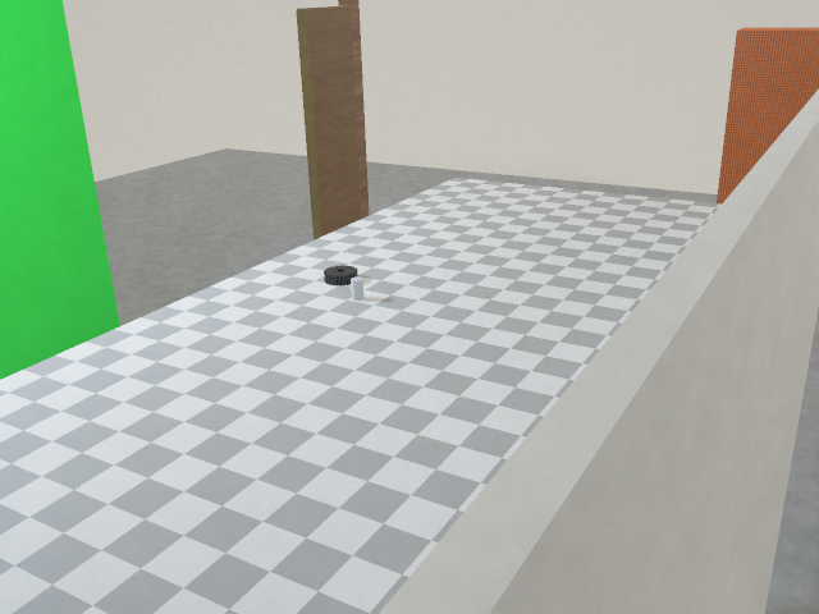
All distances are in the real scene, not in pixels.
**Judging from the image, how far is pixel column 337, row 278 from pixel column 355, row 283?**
7 cm

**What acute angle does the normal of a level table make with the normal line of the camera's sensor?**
68°

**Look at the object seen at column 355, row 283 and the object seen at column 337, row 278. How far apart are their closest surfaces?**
5 cm

